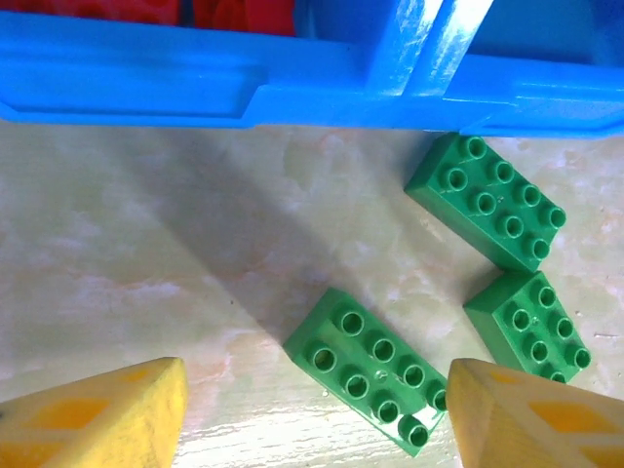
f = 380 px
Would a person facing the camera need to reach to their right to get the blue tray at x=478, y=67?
no

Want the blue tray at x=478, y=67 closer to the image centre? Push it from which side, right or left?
right

